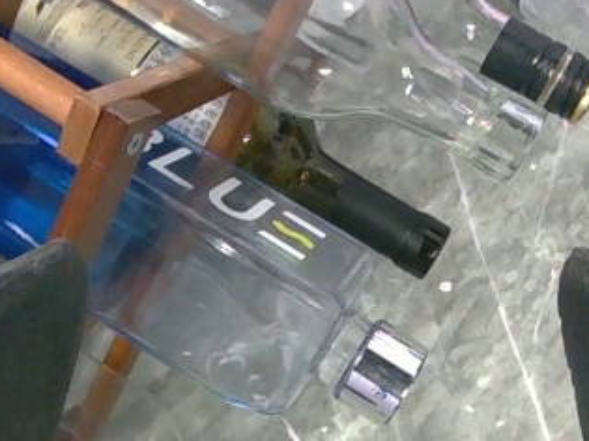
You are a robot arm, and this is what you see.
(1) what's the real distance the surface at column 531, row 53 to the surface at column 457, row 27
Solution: 3.4 cm.
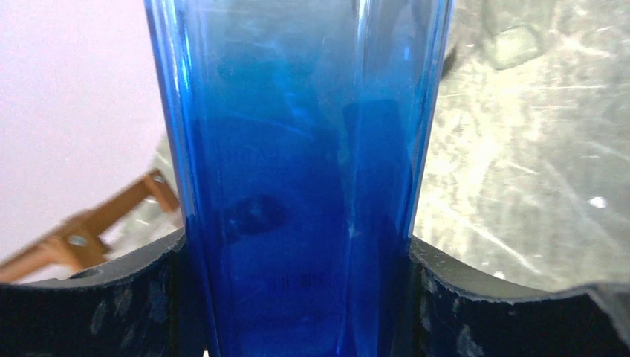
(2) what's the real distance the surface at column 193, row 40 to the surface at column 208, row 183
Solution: 3.8 cm.
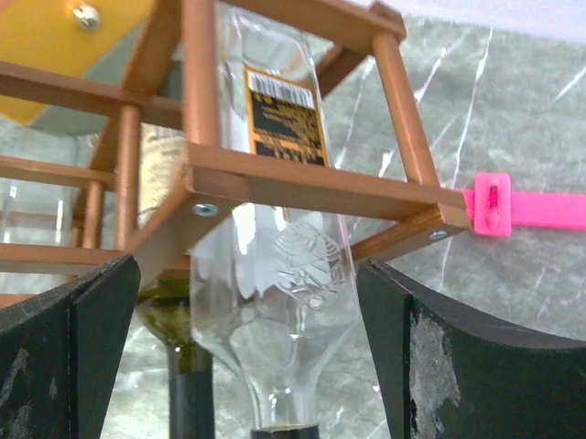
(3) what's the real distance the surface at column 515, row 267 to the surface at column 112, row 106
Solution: 30.5 cm.
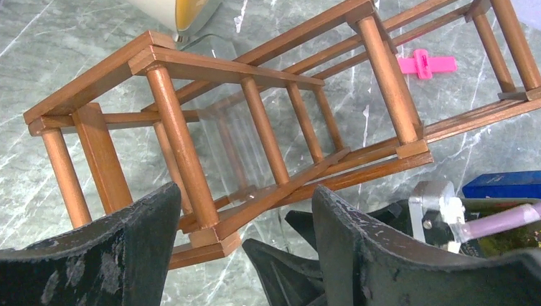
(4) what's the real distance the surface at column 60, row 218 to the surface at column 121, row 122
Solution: 17.0 cm.
